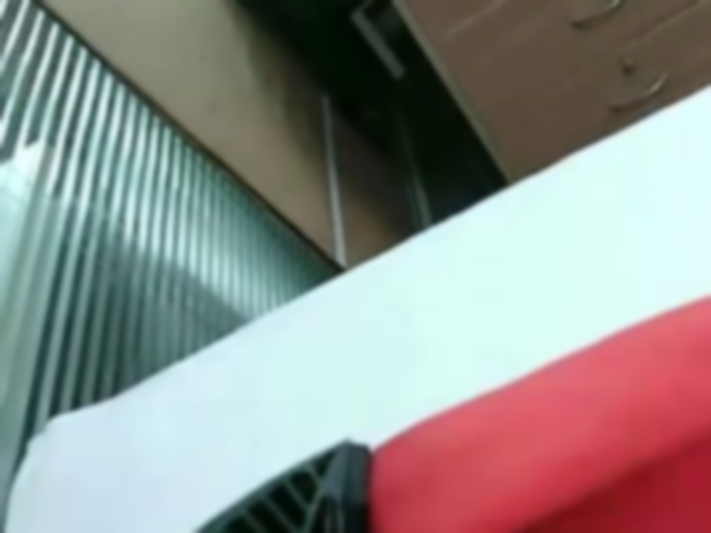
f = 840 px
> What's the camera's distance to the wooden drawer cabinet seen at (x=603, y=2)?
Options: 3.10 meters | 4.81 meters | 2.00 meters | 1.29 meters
1.29 meters
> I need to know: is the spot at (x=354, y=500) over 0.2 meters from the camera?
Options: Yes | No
No
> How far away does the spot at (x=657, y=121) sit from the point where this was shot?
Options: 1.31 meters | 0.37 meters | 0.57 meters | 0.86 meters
0.57 meters
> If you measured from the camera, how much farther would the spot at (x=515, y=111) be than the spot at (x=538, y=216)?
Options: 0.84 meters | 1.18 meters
0.84 meters
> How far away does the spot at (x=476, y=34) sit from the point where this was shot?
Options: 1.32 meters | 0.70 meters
1.32 meters
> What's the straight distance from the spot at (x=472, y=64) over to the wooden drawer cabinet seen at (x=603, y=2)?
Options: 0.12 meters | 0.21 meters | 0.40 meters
0.21 meters
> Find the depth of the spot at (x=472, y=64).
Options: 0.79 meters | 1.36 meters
1.36 meters
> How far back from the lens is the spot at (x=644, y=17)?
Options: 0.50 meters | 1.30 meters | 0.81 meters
1.30 meters
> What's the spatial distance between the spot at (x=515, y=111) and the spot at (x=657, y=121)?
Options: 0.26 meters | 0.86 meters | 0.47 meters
0.86 meters
